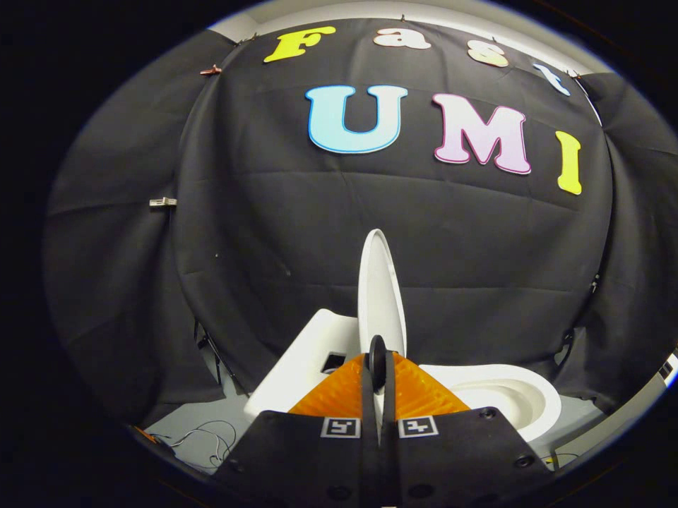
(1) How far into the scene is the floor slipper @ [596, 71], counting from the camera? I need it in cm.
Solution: Not in the image.
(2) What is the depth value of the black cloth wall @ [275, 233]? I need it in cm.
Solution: 72.6 cm.
